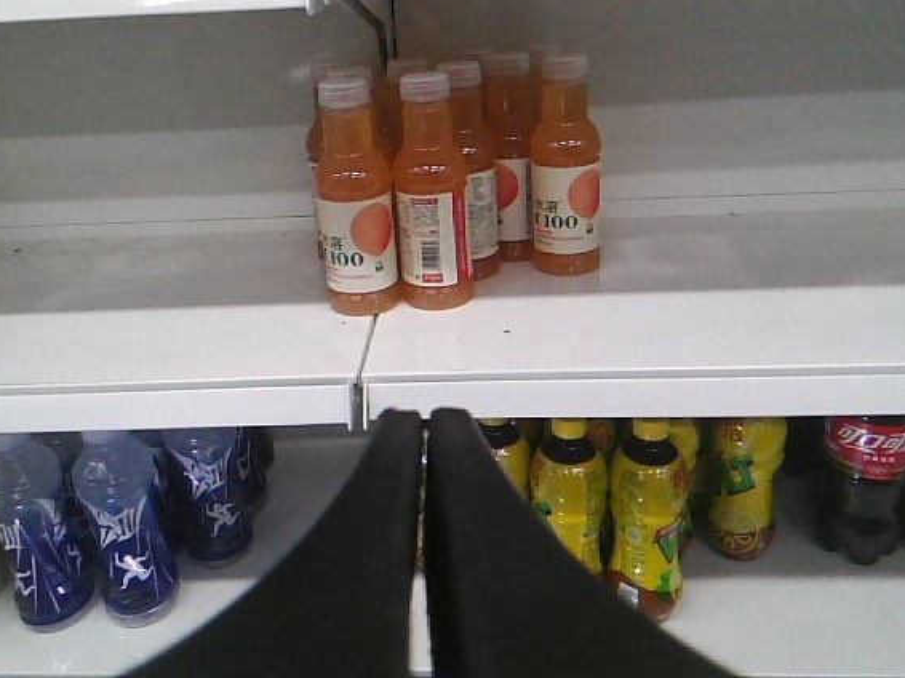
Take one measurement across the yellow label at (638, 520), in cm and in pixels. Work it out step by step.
Real size ~ 5.3 cm
Endpoints: (615, 520), (679, 521)
Apparent size = sqrt((679 - 615)**2 + (521 - 520)**2) = 64 px
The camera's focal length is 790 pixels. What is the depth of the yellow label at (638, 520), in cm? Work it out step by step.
Depth = focal length * real size / apparent size = 790 * 5.3 / 64 = 65.4 cm
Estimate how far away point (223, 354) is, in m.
0.633
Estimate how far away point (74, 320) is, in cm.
70.8
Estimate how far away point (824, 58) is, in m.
0.796
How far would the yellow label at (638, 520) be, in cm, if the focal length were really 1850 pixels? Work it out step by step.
Depth = focal length * real size / apparent size = 1850 * 5.3 / 64 = 153.2 cm
